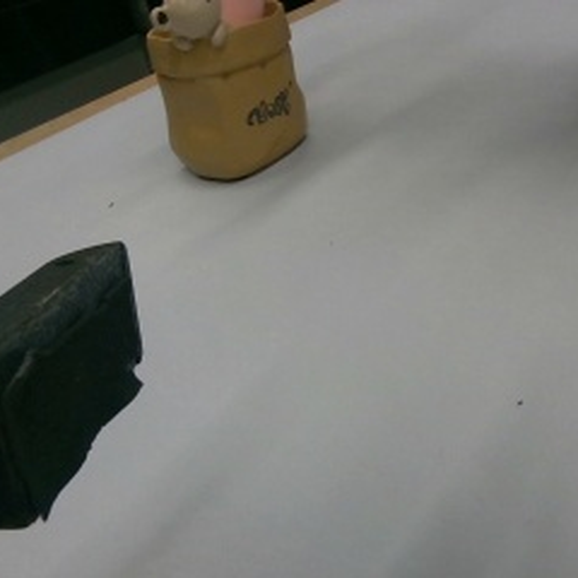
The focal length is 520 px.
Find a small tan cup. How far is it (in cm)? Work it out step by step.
Location: (232, 90)
Edges: (220, 47), (250, 174)
Apparent size = √((250 − 220)² + (174 − 47)²) = 130 px
True size ≈ 6.7 cm
Depth = focal length × true size / apparent size = 520 × 6.7 / 130 = 26.8 cm
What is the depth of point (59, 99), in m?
1.54
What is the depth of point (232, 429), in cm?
17.5
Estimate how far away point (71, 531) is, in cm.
15.6
